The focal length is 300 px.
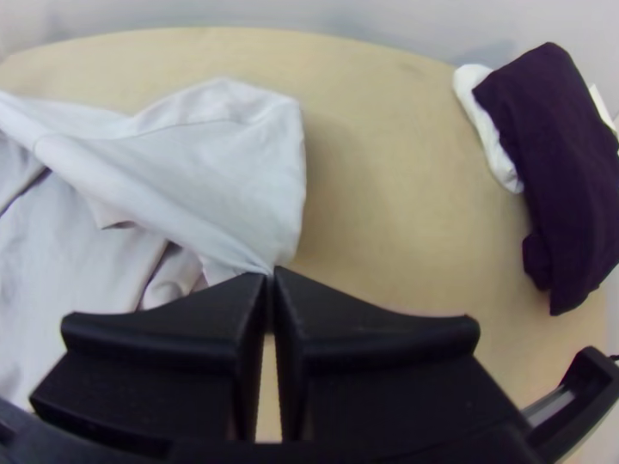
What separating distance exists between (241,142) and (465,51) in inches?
18.68

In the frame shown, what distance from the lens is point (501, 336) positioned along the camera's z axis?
20.8cm

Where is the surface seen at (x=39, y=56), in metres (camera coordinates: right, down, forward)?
(-0.524, -0.332, 0.311)

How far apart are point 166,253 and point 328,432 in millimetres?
200

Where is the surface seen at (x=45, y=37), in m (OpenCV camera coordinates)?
(-0.698, -0.507, 0.412)

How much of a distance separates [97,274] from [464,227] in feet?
1.032

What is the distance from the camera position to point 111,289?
187 mm

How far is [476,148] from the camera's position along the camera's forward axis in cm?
27.9

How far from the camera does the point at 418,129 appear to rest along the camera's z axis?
0.280 metres

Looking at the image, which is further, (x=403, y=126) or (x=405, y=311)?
(x=403, y=126)

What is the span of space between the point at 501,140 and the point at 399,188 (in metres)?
0.130

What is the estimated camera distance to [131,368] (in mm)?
37

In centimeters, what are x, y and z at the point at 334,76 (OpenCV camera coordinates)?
(3.3, -17.4, 30.0)

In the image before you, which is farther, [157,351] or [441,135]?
[441,135]

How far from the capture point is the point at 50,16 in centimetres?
35.8

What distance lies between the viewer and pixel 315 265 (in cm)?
22.1

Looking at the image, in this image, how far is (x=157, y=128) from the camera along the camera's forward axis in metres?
0.215

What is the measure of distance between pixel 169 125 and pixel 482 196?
0.299 m

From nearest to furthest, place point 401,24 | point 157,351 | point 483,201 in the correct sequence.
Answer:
1. point 157,351
2. point 483,201
3. point 401,24

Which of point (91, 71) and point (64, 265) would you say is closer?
point (64, 265)

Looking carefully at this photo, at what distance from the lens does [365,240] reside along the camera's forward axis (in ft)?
0.759

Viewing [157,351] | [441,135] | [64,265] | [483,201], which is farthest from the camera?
[441,135]

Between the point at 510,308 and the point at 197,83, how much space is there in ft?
1.296
